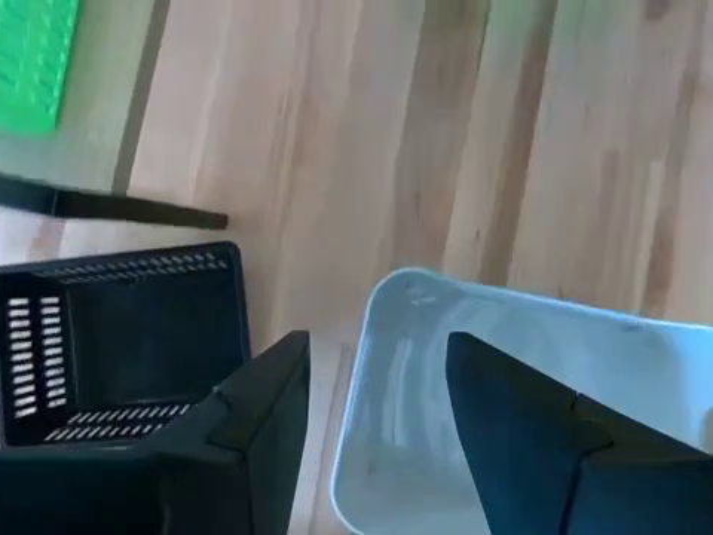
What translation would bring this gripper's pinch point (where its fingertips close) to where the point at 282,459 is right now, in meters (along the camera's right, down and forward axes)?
(-0.019, 0.010, -0.035)

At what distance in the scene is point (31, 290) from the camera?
303 mm

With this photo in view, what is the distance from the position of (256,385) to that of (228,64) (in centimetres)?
32.0

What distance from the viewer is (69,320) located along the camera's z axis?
12.96 inches

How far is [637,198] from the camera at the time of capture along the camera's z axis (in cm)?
32.4

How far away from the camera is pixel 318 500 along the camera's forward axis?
322 mm

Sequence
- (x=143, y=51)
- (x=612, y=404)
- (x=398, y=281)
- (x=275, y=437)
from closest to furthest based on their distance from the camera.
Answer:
(x=275, y=437)
(x=143, y=51)
(x=398, y=281)
(x=612, y=404)

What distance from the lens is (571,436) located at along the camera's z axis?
63 millimetres

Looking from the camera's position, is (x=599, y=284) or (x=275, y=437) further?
(x=599, y=284)

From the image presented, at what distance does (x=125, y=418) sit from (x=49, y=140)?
0.20 m

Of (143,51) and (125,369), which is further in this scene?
(125,369)

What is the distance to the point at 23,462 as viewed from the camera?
0.108ft

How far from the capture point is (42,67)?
0.17 meters

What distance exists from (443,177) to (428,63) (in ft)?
0.27

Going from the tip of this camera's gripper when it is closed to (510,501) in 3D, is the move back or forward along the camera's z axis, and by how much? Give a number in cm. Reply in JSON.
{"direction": "back", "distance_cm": 3.3}

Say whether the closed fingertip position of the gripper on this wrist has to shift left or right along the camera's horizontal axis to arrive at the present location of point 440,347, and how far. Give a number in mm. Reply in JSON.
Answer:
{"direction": "right", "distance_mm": 49}

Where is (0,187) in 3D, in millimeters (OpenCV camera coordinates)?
(-118, -26, 155)

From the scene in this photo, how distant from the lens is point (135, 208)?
0.20 meters

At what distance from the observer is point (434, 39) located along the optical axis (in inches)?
13.22

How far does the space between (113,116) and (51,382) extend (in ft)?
0.71

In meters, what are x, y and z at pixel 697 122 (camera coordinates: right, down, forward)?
(0.228, -0.097, 0.325)

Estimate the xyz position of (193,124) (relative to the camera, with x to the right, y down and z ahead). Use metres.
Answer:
(-0.116, -0.102, 0.339)

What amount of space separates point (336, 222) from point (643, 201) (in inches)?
8.12

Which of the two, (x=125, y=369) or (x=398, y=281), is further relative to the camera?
(x=125, y=369)

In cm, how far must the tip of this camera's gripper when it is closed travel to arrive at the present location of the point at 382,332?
21.7

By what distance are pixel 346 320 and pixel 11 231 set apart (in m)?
0.25

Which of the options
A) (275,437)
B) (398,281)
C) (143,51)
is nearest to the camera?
(275,437)
